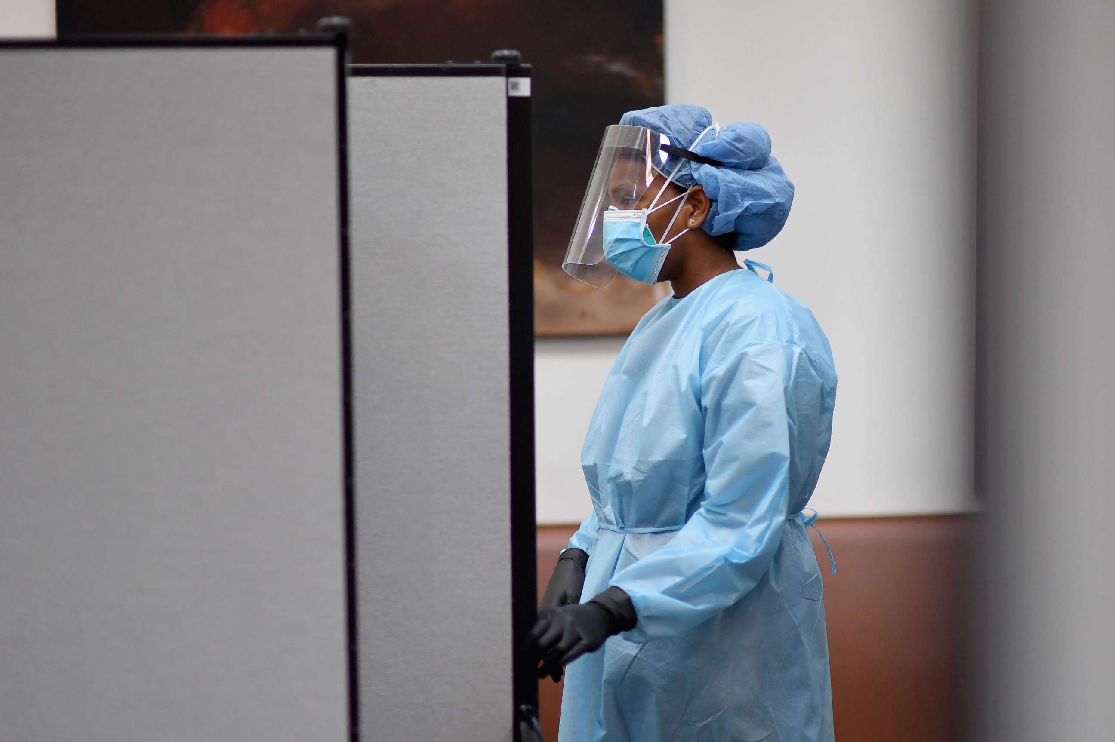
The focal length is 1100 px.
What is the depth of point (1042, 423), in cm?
98.6
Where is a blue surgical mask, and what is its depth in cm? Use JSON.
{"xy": [637, 241], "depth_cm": 161.3}
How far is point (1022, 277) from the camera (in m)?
1.002
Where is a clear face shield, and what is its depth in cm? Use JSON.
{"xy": [612, 192], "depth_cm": 163.9}
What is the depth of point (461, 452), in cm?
131.8
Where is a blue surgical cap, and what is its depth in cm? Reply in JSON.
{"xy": [731, 182], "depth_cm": 159.4}
